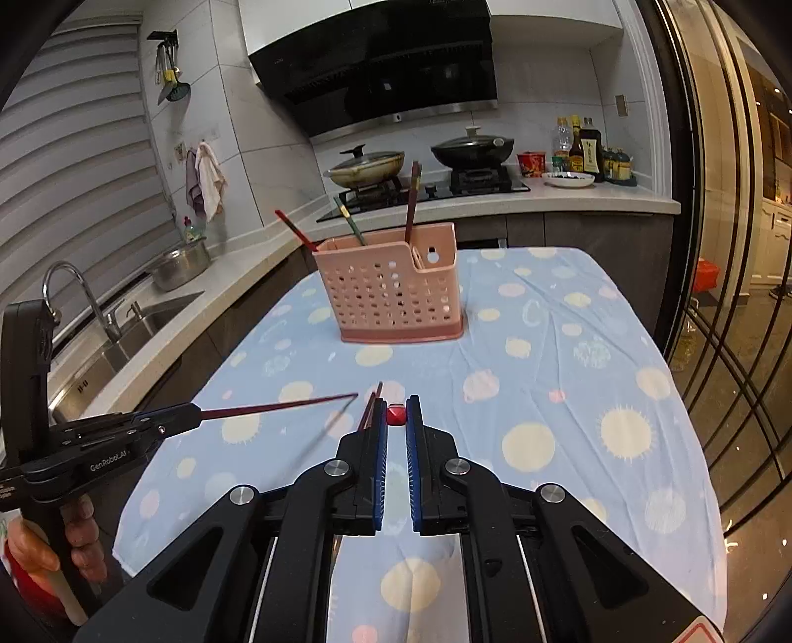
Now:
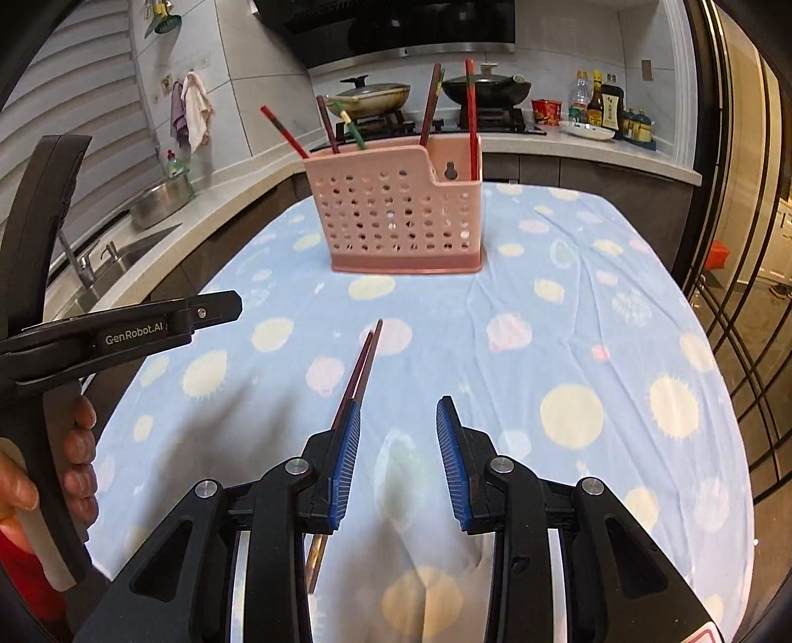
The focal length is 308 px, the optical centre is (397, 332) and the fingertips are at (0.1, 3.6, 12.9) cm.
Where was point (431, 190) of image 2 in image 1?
[415, 276]
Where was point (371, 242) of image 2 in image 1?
[371, 318]
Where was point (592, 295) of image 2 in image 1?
[556, 347]
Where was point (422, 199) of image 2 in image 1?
[409, 284]
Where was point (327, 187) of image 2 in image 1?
[334, 275]
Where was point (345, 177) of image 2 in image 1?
[347, 268]
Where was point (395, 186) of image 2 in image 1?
[387, 274]
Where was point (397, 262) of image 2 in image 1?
[393, 334]
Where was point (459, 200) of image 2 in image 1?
[439, 282]
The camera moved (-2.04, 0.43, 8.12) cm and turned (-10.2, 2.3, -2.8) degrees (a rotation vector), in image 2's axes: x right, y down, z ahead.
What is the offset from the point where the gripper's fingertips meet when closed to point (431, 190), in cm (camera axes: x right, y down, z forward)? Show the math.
Same point in image 1: (415, 276)
Lens distortion: too large to triangulate
Estimated depth ≈ 27.1 cm
Right of the camera ≈ 3.2 cm
Down from the camera ≈ -13.6 cm
From the fingertips = (right, down, depth) − fingertips = (3.2, -13.6, 27.1) − (0.1, 3.6, 12.9) = (3.1, -17.2, 14.2) cm
Between the fingers? no
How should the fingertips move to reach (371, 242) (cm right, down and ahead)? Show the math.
Same point in image 1: (371, 318)
Lens distortion: too large to triangulate
Estimated depth ≈ 33.0 cm
Right of the camera ≈ -2.9 cm
Down from the camera ≈ -10.0 cm
From the fingertips = (right, down, depth) − fingertips = (-2.9, -10.0, 33.0) − (0.1, 3.6, 12.9) = (-3.0, -13.6, 20.1) cm
Between the fingers? no
